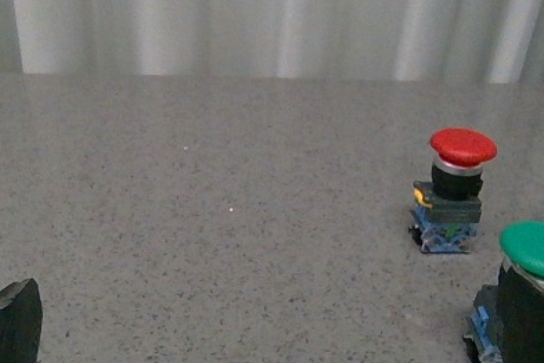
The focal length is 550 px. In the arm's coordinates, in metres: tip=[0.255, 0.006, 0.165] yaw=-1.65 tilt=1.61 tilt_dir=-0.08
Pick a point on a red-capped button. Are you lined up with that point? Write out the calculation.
Red-capped button: pixel (463, 147)
Going straight down, the gripper lands: below the image
Gap right in the image ~ 0.145 m
Gap up in the image ~ 0.217 m
Image right, in the arm's axes = (cos(yaw), sin(yaw)) = (cos(-1.65), sin(-1.65)) = (-0.079, -0.997)
Image up, in the arm's axes = (-sin(yaw), cos(yaw)) = (0.997, -0.079)
Move = gap right * image right + gap up * image up = 0.145 * (-0.079, -0.997) + 0.217 * (0.997, -0.079) = (0.205, -0.162) m
New position = tip + move = (0.255, 0.006) + (0.205, -0.162) = (0.460, -0.156) m
Distance to move = sqrt(0.205**2 + (-0.162)**2) = 0.261 m
Lined up (within 0.02 m)? 0.261 >= 0.02, so no
